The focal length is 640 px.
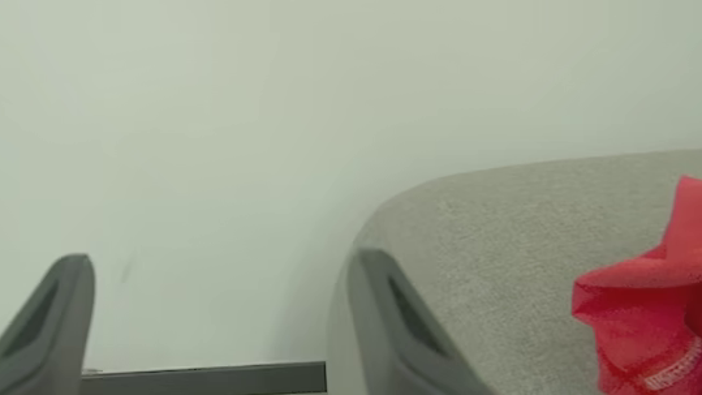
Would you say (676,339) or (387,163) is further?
(387,163)

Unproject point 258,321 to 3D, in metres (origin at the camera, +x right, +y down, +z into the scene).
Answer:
(-0.095, 0.132, 0.684)

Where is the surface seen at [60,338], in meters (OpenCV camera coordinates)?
(-0.038, 0.019, 0.081)

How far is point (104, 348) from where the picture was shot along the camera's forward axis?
67.5 cm

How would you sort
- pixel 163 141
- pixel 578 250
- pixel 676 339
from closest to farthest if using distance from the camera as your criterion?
pixel 676 339
pixel 578 250
pixel 163 141

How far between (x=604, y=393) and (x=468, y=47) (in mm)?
344

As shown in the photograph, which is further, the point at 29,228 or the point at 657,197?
the point at 29,228

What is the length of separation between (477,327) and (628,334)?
0.085 m

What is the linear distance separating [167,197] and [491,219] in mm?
304

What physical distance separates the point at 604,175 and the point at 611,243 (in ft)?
0.309

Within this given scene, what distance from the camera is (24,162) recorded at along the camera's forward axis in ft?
1.812

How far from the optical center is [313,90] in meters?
0.563

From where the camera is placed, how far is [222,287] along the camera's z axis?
655mm

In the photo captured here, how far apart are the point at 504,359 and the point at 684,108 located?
0.387 meters

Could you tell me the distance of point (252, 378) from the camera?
723 millimetres

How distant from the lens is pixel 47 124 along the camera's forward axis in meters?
0.538

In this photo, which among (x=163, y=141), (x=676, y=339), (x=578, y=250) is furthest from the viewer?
(x=163, y=141)

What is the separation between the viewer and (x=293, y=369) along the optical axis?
723 mm

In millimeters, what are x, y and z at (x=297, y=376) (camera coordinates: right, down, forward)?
(-57, 201, 729)

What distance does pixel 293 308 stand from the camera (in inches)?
26.78

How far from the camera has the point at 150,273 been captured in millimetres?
633

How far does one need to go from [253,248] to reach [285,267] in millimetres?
40

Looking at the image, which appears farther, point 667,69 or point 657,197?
point 667,69
